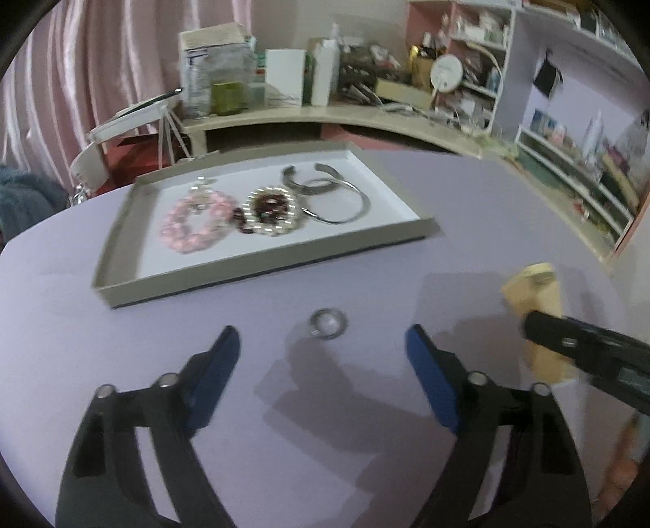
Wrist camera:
1. How far apart, point to point, are point (212, 231) and point (144, 360) in mm? No need to be exact.
Looks like 123 mm.
2. How far apart, point to point, are point (154, 147) and point (222, 202) in mm? No need to be exact.
Looks like 572 mm.
3. How far apart, point to point, are point (521, 281) and point (279, 253) in mm? No need to be exact.
Looks like 162 mm.
4. How far does the camera sit from point (154, 147) in mm? No need to be exact.
It's roughly 543 mm from the lens.
5. Range to point (521, 281) in mm? No need to be exact.
118 mm.
6. how far away is point (479, 270) from the camera in this shot
Use mm. No need to be exact.
Its depth is about 206 mm.
7. What's the distance to point (212, 231) from the camera position in mm? No need to be exact.
Somewhere near 204 mm.
8. farther from camera: point (222, 202) or point (279, 253)?
Point (222, 202) is the farther one.
